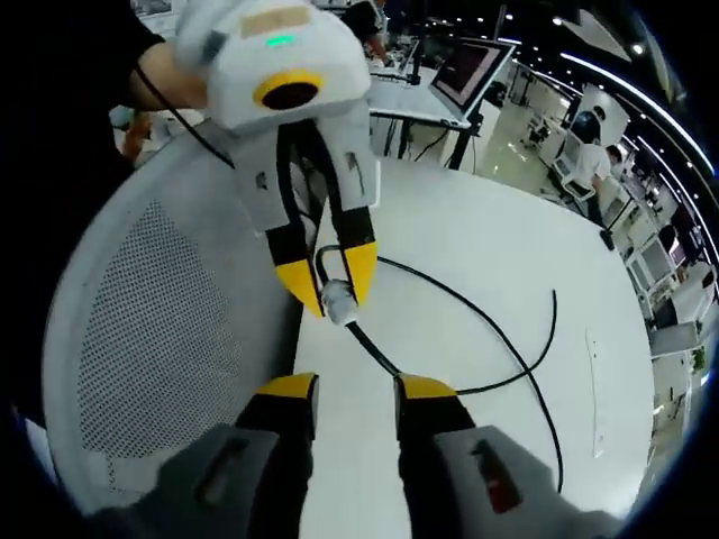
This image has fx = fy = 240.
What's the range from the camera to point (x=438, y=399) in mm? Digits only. 78
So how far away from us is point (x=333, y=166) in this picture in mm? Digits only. 123
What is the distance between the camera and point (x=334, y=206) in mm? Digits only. 138
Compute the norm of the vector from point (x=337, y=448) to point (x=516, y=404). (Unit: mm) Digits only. 255
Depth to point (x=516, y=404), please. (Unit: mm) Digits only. 250
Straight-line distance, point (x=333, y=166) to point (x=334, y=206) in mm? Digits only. 24
